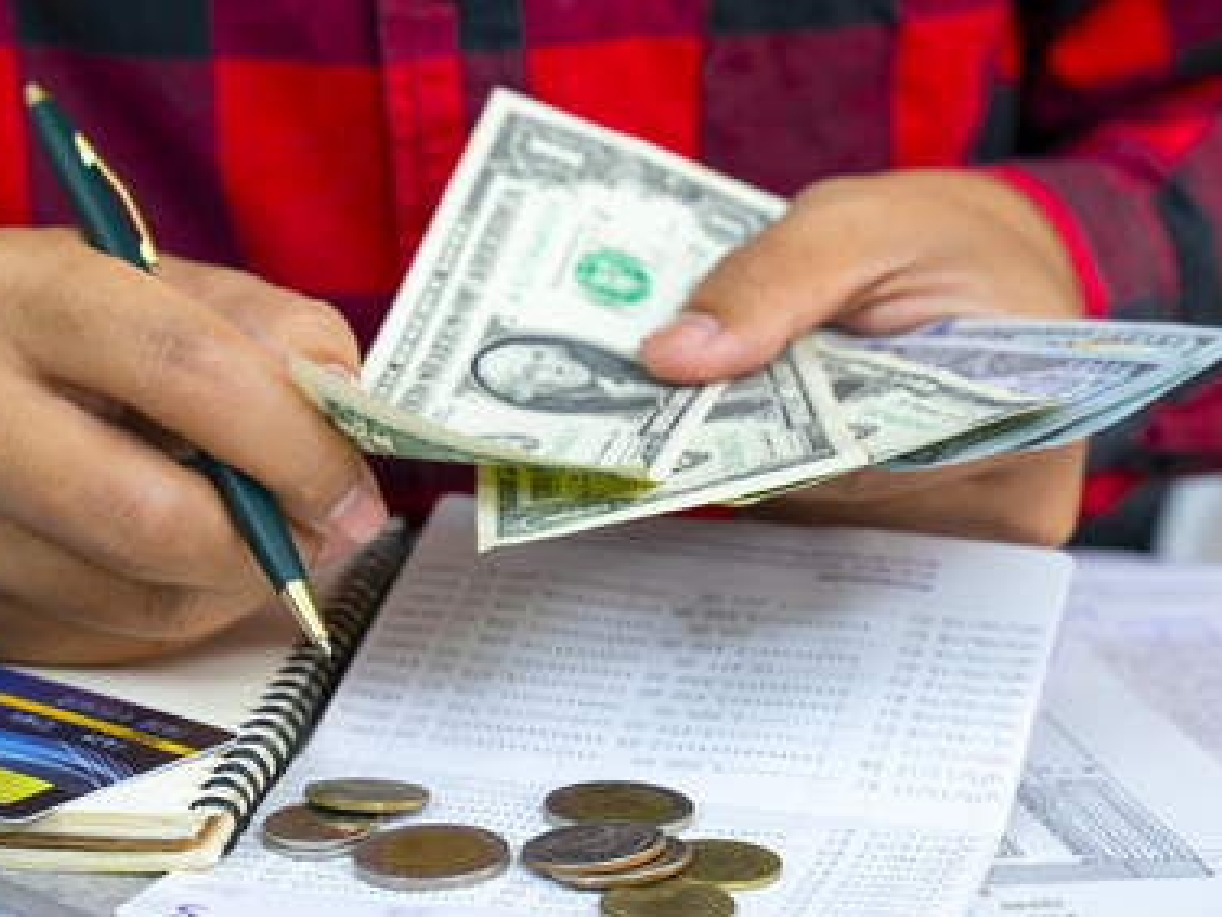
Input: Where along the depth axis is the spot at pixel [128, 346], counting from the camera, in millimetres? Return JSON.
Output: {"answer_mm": 423}
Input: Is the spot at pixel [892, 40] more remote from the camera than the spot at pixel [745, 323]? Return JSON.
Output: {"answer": true}
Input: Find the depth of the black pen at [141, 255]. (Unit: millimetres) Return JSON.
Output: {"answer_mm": 467}
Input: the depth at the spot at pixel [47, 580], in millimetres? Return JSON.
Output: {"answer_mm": 444}
